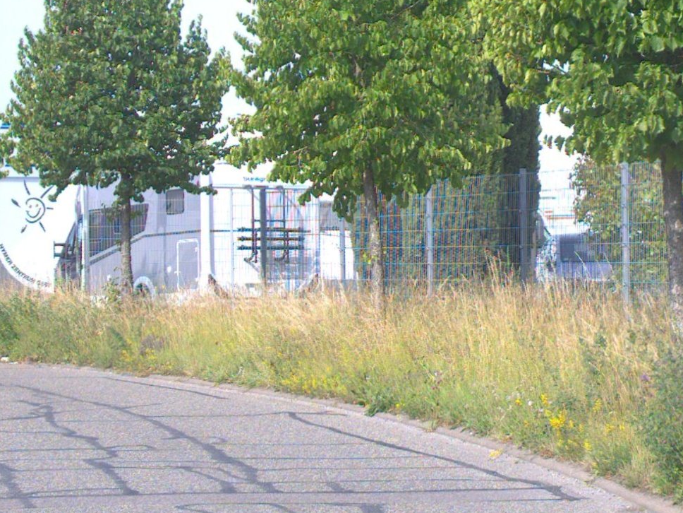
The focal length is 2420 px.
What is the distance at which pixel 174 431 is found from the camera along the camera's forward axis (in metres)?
18.4

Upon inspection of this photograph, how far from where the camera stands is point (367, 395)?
21.0 metres

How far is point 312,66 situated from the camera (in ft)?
79.4

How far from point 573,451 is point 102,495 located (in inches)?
132

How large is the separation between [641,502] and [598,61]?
302 centimetres

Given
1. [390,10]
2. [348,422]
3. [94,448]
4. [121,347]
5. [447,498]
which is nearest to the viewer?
[447,498]

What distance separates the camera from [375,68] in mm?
23989

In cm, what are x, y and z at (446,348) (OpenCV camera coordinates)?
(92, 80, 2127)

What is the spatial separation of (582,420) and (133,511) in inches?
144

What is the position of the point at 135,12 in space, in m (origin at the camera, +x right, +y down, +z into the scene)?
(-2.61, -3.08, 30.71)

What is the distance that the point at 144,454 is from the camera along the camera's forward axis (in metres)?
16.2

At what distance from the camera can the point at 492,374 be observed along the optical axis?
766 inches

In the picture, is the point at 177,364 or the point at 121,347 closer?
the point at 177,364

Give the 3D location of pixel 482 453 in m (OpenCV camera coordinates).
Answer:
(0.96, 1.33, 16.50)

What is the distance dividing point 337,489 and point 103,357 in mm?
15705

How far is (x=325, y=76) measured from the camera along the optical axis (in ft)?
79.3

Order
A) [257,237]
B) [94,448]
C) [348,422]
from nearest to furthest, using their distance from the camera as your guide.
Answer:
1. [94,448]
2. [348,422]
3. [257,237]

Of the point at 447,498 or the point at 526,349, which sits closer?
the point at 447,498

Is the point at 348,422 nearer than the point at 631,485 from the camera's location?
No

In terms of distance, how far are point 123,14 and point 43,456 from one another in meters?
15.4

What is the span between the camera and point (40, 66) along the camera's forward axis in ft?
102

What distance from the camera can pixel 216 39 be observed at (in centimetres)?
3140

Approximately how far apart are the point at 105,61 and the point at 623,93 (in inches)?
638
